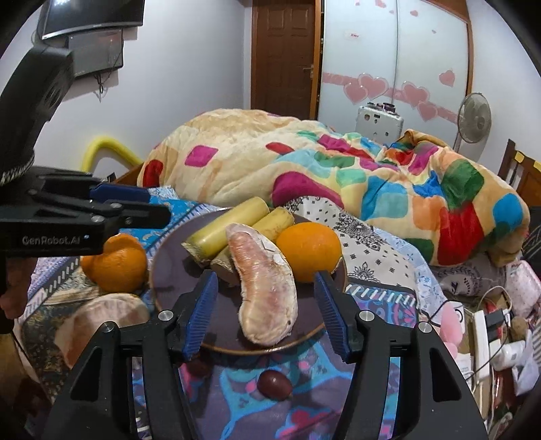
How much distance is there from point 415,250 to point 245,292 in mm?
395

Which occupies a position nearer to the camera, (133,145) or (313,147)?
(313,147)

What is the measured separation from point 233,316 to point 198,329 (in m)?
0.091

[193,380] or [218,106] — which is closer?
[193,380]

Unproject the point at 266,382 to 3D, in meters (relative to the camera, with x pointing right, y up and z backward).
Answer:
(0.002, -0.111, -0.116)

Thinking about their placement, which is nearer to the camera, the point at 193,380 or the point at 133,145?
the point at 193,380

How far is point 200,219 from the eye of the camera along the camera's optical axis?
0.852ft

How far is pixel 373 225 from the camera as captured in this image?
407 millimetres

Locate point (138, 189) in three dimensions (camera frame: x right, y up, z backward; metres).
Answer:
(-0.113, 0.032, -0.162)

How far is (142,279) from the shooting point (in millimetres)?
183

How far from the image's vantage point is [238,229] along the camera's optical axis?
6.92 inches

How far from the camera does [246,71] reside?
85.68 inches

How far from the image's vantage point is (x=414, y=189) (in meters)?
0.449

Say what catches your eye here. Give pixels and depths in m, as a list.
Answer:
- round orange [308, 251]: 0.177 m
- pink peeled pomelo wedge [267, 288]: 0.151 m
- patchwork quilt [338, 169]: 0.518 m
- dark round plate [169, 271]: 0.194 m
- small dark red round fruit [274, 385]: 0.113 m
- patterned tablecloth [365, 257]: 0.220 m

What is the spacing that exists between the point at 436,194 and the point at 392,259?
1.253 feet

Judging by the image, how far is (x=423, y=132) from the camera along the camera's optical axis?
4.485 ft

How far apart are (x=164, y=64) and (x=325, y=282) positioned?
1.797 m

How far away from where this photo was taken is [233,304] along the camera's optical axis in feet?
0.582
